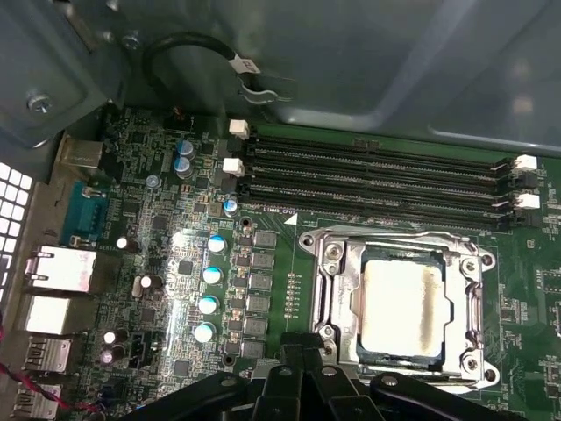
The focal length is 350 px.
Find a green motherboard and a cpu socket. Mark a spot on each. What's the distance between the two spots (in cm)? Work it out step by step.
Green motherboard: pixel (172, 218), depth ≈ 17.8 cm
Cpu socket: pixel (398, 307), depth ≈ 16.7 cm
Offset in the image plane ≈ 12.1 cm
Depth offset = 17.8 - 16.7 = 1.1 cm
Total distance = √(offset in the image plane² + depth offset²) = √(12.1² + 1.1²) = 12.1 cm
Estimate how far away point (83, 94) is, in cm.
12.7
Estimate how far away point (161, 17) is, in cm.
12.8
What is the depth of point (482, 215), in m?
0.19
